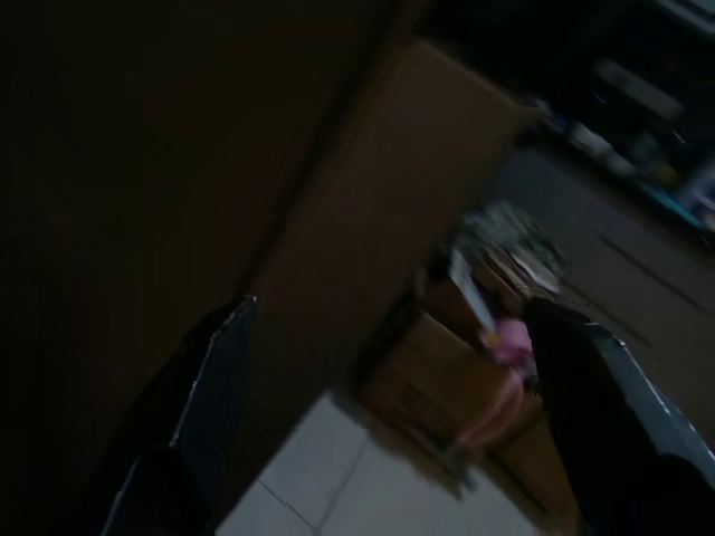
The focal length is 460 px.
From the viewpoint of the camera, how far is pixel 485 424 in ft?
3.310

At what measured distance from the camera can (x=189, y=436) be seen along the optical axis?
70 millimetres

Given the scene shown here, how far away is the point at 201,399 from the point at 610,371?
0.068m

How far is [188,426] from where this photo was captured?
70mm

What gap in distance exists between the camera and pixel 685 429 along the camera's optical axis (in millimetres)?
68

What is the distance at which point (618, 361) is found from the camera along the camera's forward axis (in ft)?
0.255

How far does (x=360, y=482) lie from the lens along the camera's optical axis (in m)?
1.015

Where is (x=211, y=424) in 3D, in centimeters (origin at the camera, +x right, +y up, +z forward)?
(-2.6, -2.7, 7.8)

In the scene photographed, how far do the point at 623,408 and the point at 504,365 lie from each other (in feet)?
3.192

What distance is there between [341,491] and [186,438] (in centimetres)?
101.4

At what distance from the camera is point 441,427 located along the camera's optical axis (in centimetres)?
104.5

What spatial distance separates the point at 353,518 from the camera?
0.940m

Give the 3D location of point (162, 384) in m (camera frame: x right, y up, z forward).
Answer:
(-0.034, -0.020, 0.077)

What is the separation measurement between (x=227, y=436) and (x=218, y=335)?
0.063 feet

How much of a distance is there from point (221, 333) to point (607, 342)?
7.1cm

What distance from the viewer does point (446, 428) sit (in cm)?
104.1

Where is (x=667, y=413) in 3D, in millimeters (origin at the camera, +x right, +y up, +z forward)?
(47, -23, 69)
